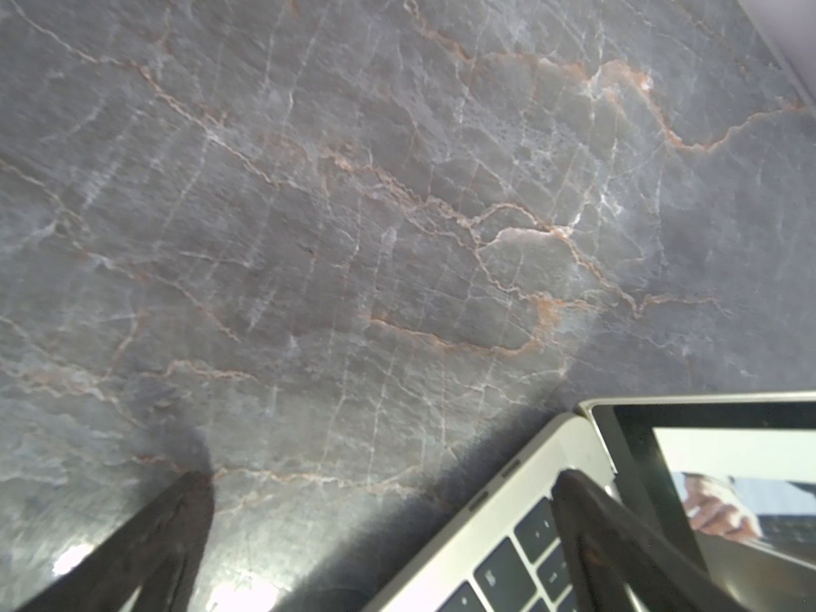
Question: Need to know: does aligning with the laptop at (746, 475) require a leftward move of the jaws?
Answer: nope

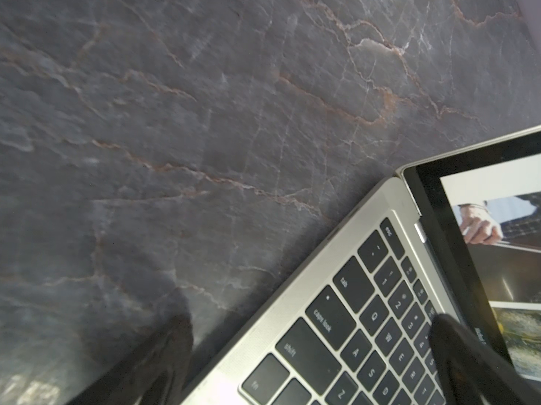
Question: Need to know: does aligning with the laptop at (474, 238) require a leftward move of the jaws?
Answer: nope

